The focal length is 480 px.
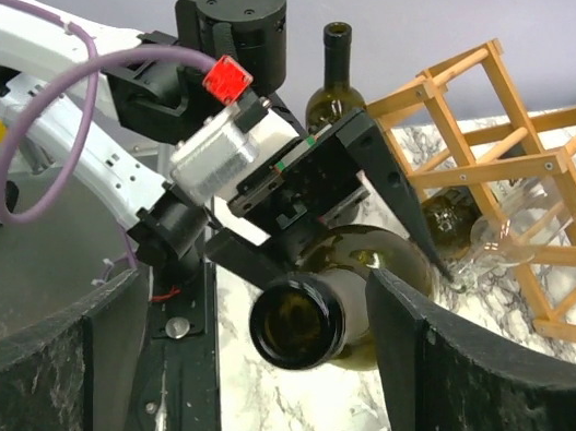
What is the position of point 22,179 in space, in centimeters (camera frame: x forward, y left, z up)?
(79.1, 45.2, 6.1)

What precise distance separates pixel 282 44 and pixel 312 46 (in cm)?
46.6

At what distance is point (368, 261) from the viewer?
22.3 centimetres

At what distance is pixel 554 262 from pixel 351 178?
1.026 feet

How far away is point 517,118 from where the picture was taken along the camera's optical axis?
57.1 centimetres

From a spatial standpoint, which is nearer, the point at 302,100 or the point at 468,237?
the point at 468,237

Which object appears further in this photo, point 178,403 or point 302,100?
point 302,100

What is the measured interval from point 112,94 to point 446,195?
1.309ft

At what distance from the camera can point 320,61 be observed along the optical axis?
76.2cm

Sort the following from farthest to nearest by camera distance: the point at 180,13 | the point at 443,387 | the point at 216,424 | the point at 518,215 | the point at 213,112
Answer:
the point at 216,424 → the point at 518,215 → the point at 213,112 → the point at 180,13 → the point at 443,387

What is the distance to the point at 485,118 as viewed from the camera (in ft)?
2.917

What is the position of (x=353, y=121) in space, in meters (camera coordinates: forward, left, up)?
(0.264, -0.036, 0.052)

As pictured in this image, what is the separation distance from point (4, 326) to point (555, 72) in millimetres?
958

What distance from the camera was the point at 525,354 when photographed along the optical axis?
8.3 cm

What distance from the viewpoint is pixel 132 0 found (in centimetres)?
65.3

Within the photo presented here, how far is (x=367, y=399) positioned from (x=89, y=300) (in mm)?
479

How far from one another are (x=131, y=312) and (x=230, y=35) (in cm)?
20.5

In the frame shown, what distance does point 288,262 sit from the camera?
329 mm

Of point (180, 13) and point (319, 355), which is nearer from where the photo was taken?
point (319, 355)

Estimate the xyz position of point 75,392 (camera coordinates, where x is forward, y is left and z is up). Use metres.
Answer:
(0.094, 0.043, -0.036)

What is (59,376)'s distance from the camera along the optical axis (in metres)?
0.087

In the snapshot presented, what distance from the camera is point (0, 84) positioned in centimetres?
46.9

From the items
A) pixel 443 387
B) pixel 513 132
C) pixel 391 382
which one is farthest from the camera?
pixel 513 132
